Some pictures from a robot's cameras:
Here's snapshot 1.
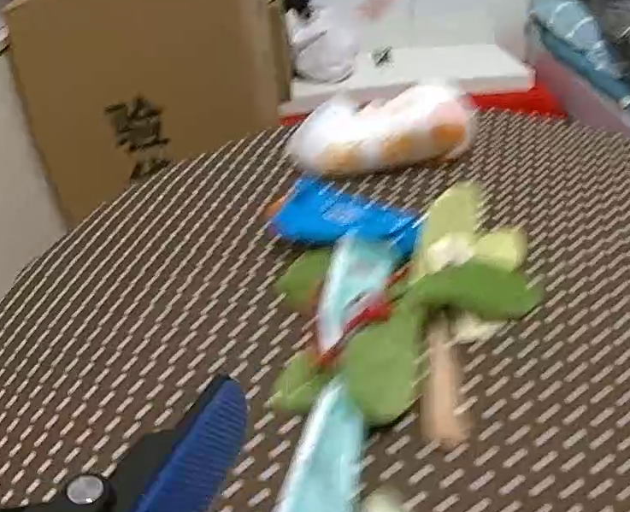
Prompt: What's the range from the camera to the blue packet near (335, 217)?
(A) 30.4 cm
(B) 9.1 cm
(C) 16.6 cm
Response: A

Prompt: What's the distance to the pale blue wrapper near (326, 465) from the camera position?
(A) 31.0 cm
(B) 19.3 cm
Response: B

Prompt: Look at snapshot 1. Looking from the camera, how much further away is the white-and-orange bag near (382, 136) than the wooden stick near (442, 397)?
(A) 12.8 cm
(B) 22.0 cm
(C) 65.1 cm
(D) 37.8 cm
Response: A

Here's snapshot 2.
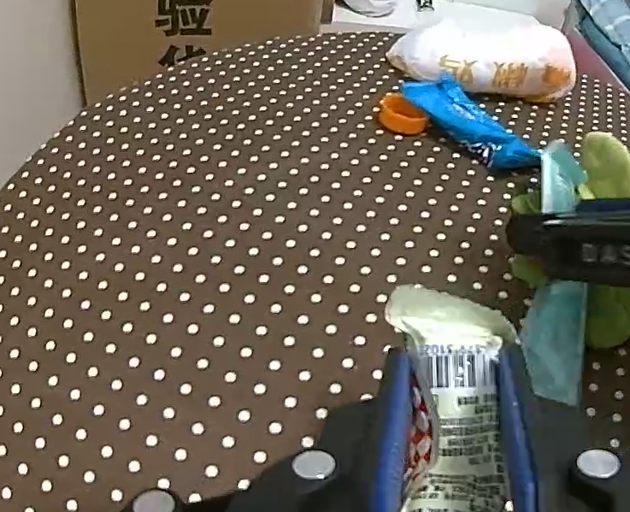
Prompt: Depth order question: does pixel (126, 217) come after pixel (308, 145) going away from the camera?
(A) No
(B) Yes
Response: A

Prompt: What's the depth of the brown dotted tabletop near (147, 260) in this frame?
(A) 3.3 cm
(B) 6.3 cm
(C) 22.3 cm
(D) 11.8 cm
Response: C

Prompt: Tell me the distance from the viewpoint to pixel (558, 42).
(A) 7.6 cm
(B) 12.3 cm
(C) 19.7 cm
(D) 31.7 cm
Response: D

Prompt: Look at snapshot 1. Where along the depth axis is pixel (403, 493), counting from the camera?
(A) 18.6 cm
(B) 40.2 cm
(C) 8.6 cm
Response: A

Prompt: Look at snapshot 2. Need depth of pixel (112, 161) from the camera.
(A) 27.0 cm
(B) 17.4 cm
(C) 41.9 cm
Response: A

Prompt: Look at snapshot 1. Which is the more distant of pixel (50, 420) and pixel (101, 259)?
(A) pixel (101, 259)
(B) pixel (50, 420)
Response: A

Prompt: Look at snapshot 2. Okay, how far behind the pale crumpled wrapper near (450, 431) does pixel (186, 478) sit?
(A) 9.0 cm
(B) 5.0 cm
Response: B

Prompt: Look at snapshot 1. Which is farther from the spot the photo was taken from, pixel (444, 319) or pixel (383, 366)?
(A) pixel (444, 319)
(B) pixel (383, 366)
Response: A

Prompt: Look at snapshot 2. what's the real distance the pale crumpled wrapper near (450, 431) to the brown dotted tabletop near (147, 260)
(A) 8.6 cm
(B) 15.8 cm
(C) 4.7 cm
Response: B

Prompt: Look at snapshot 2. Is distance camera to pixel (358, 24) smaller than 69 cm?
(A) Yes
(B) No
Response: B

